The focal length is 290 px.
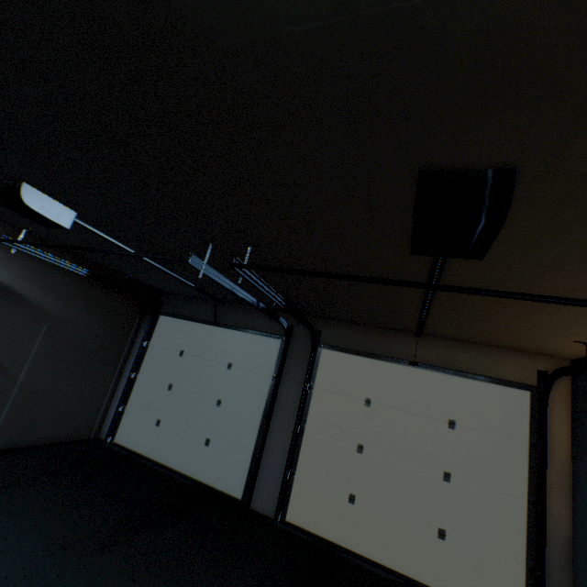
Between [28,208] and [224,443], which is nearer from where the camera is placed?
[28,208]

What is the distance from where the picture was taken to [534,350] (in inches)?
121

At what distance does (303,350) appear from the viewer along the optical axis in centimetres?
401

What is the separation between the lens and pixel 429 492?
3.05m

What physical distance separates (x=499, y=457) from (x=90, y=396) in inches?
210

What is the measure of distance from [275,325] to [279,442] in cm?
153

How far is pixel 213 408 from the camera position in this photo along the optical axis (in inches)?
162

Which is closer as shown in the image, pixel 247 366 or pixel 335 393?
pixel 335 393

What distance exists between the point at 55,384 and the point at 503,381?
5.52m

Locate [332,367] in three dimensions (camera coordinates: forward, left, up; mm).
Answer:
(3789, -503, -953)

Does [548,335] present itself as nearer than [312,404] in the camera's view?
Yes

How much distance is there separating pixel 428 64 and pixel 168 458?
4.89 meters

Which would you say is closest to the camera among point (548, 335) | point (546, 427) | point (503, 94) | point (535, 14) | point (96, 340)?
point (535, 14)

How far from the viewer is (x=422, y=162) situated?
1.06 metres

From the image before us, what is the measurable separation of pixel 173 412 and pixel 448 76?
474 cm

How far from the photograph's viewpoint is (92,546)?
2318 mm

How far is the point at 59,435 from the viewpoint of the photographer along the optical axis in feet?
13.3

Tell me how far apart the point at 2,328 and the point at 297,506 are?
3.95 meters

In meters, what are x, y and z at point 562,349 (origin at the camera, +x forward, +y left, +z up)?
(2.80, -2.57, -0.54)

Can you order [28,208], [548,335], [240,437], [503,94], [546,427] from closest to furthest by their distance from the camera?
1. [503,94]
2. [28,208]
3. [548,335]
4. [546,427]
5. [240,437]

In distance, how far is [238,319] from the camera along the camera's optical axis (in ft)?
14.8

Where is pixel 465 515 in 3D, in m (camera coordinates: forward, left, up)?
(2.91, -1.70, -2.19)

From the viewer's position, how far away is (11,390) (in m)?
3.49
